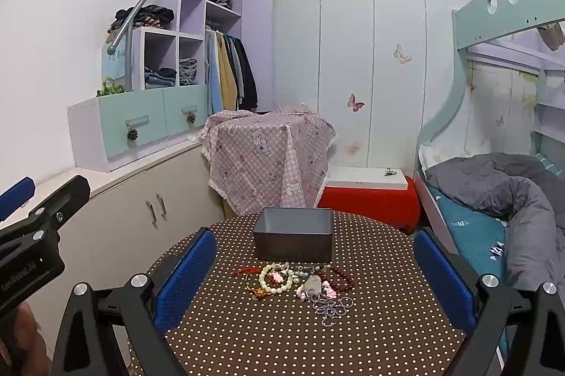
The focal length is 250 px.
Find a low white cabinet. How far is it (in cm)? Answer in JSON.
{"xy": [129, 188], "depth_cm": 70.0}
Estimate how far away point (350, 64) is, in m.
1.658
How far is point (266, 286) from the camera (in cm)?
35.3
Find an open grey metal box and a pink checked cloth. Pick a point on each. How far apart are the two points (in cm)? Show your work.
Open grey metal box: pixel (293, 238), depth ≈ 41.0 cm
Pink checked cloth: pixel (267, 156), depth ≈ 117.2 cm
Difference in the image plane ≈ 24.4 cm
Depth difference = 117.2 - 41.0 = 76.2 cm
Total distance = √(difference in the image plane² + depth difference²) = √(24.4² + 76.2²) = 80.0 cm
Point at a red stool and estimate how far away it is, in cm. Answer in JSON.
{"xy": [371, 200], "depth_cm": 156.1}
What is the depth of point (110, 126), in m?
0.678
